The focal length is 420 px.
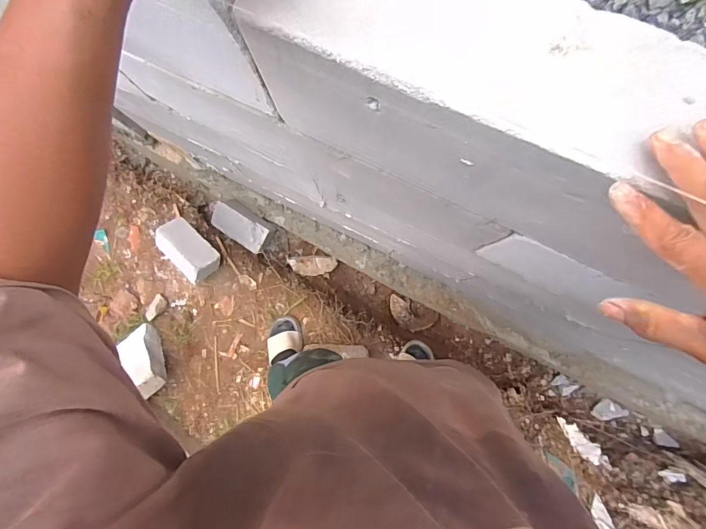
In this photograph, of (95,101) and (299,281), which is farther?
(299,281)

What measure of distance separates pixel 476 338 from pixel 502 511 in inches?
48.91

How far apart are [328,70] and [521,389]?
1.294 metres

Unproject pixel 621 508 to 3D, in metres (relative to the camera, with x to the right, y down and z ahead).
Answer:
(0.661, 0.608, 1.118)

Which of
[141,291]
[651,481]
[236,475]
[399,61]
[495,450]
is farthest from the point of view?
[141,291]

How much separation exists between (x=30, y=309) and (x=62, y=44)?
124mm

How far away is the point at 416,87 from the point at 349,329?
3.507 ft

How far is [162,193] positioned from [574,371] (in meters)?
1.390

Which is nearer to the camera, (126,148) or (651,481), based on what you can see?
(651,481)

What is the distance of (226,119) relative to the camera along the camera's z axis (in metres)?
0.592

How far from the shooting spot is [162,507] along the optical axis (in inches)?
6.75

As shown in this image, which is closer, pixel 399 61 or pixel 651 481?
pixel 399 61

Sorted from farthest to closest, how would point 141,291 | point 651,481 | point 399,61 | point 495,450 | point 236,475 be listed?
point 141,291 > point 651,481 > point 495,450 > point 399,61 > point 236,475

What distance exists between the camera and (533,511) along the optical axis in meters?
0.277

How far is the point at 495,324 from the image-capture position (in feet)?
4.194

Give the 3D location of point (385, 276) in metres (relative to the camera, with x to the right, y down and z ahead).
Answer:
(0.093, 0.037, 1.319)

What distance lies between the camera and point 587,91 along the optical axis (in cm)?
28.8

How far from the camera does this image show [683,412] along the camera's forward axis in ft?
4.023

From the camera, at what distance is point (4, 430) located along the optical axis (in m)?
0.142

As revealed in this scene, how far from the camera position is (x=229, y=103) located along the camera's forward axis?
0.521 metres

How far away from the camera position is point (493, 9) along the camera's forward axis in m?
0.295

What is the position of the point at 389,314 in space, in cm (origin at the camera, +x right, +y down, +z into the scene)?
(11.8, 17.2, 147.6)

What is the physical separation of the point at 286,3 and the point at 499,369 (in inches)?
53.85
